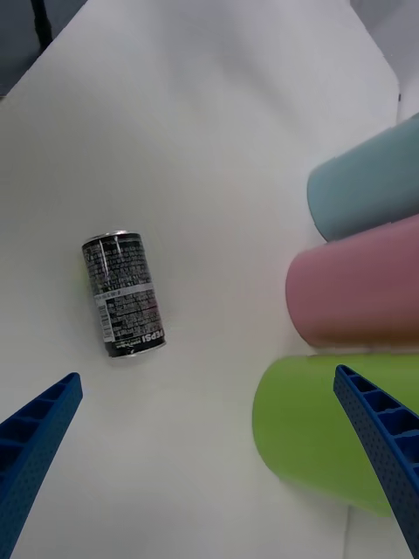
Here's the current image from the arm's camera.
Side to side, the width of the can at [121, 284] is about 50 mm.
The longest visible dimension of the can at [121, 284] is 103 mm.
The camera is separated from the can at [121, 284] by 286 mm.
